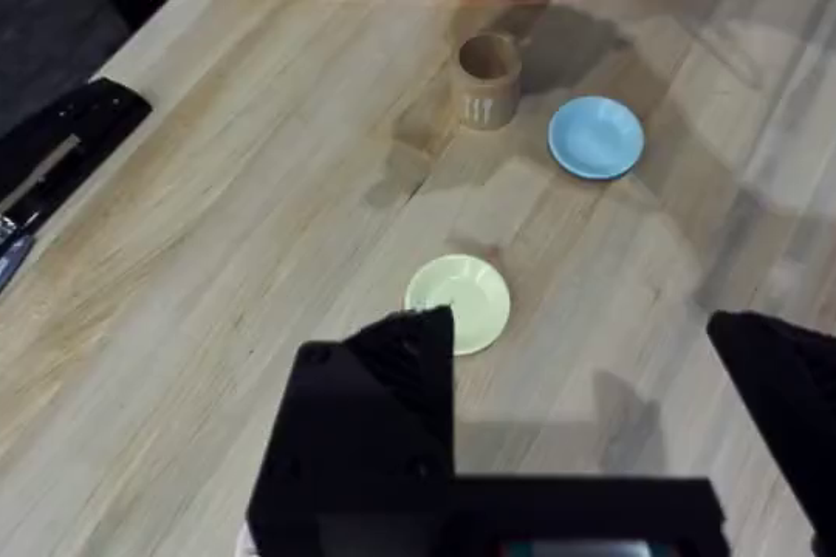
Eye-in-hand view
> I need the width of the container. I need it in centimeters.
About 5.0 centimeters
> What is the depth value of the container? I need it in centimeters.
About 43.6 centimeters
